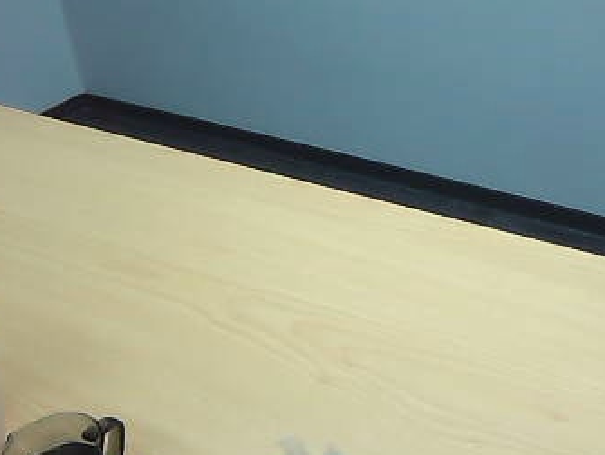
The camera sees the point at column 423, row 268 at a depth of 70.7 centimetres.
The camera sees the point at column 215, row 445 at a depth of 57.0 centimetres.
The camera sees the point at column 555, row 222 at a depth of 194.9 centimetres.
